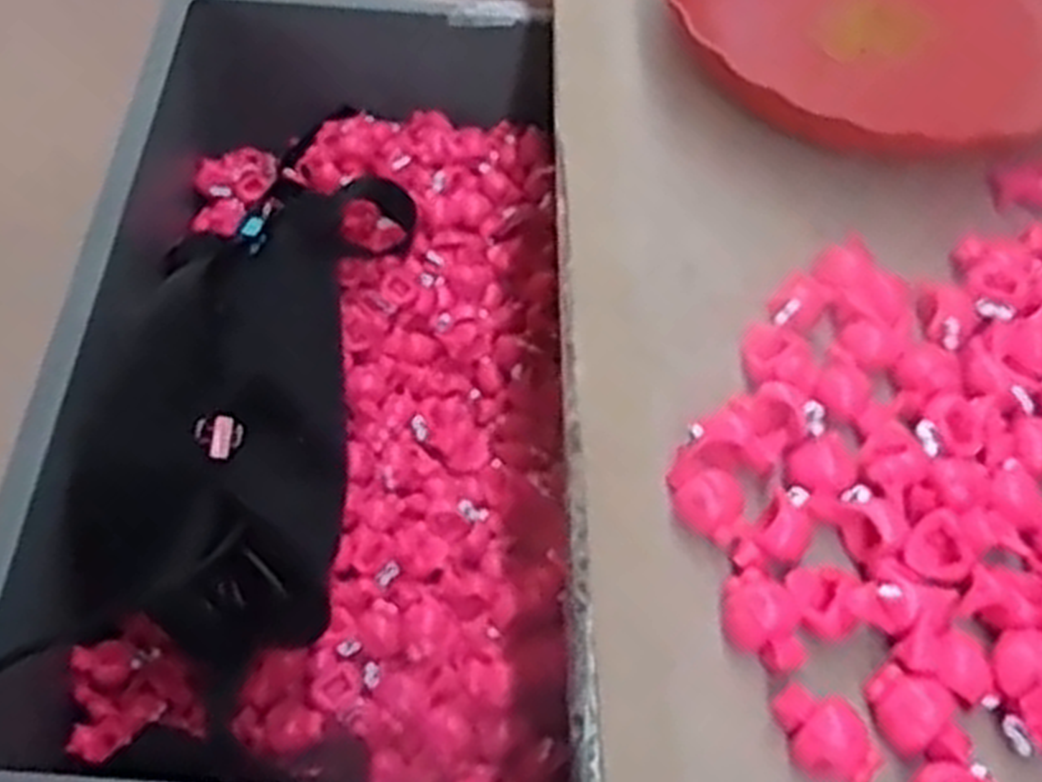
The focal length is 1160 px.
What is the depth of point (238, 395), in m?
0.569
